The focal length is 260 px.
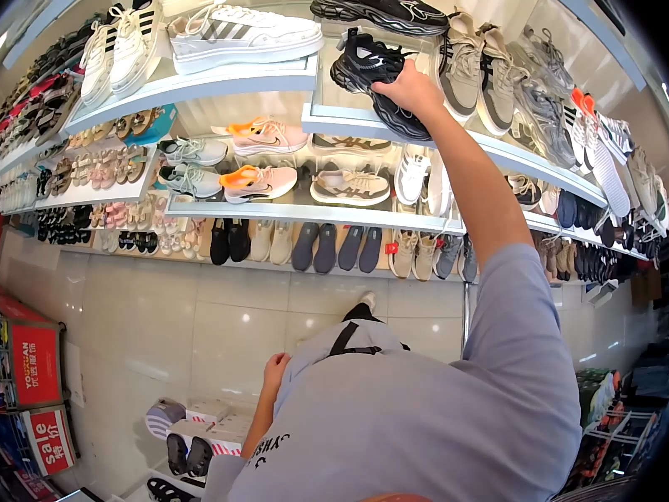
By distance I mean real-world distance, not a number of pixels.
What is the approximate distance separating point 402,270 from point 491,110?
2.999ft

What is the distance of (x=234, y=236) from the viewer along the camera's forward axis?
1202mm

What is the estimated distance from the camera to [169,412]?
3.631ft

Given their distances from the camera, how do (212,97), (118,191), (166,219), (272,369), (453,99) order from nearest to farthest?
(453,99)
(272,369)
(118,191)
(212,97)
(166,219)

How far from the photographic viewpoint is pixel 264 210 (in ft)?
3.084

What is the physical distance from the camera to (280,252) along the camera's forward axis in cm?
121.8

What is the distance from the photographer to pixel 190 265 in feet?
4.715

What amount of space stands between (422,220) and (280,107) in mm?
666

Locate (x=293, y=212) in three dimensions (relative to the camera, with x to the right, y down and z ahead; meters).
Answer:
(-0.156, -0.148, 0.967)

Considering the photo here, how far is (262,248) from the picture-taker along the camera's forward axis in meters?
1.230

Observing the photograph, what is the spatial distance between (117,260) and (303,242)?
5.058 ft

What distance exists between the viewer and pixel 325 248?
4.092 ft

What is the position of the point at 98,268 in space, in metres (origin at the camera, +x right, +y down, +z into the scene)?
(-2.074, 0.144, 1.542)

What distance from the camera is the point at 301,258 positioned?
1187 millimetres

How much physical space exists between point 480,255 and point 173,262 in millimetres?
1673

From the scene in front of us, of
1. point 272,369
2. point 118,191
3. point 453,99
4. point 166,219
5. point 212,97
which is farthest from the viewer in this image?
point 166,219

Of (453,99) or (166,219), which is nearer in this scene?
(453,99)

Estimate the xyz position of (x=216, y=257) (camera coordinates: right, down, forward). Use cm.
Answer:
(-58.9, 2.9, 119.2)

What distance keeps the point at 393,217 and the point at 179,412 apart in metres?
1.665

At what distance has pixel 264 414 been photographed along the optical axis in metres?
0.438

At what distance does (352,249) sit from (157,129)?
0.999 m

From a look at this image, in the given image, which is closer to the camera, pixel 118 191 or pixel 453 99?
pixel 453 99
